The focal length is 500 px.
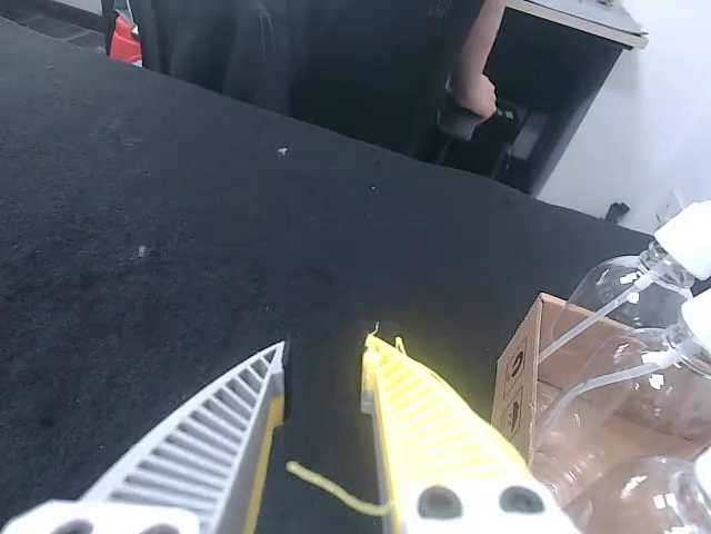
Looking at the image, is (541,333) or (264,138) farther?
(264,138)

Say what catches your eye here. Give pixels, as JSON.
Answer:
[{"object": "clear bottles", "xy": [622, 289]}]

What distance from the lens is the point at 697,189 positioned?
1508mm

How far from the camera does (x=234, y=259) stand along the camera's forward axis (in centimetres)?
29.3

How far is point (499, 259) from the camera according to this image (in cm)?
34.9

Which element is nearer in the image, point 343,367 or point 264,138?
point 343,367

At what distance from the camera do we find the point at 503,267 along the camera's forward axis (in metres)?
0.343

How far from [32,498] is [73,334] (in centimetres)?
7.4

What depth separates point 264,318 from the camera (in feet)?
0.880

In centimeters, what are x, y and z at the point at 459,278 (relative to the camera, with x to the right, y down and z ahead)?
(7.5, 1.2, 32.6)

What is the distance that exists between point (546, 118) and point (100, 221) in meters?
1.485

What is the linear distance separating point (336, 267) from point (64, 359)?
15.1 cm

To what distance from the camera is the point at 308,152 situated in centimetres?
39.6

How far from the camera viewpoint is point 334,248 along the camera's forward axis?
1.055 ft

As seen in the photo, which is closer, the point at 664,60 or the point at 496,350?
the point at 496,350

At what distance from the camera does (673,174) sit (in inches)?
61.77

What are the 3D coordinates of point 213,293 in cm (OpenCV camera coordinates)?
(-6.9, 1.7, 27.2)

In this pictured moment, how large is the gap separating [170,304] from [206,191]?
0.097 meters
